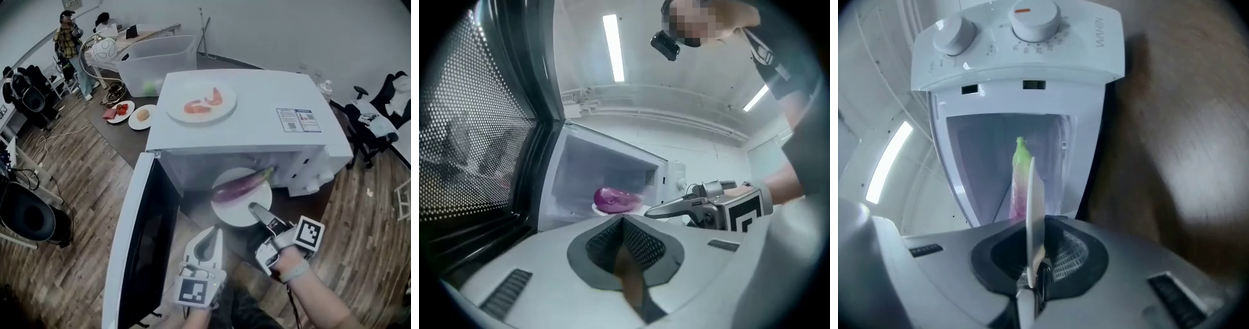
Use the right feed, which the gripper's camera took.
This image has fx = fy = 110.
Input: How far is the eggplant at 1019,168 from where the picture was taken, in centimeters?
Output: 13.4cm
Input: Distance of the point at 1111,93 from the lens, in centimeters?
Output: 11.4cm
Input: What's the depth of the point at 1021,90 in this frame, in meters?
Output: 0.103m
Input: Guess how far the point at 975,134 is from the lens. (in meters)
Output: 0.192m
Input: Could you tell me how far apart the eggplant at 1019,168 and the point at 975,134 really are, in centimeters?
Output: 13.7cm
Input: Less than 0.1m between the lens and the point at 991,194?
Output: No
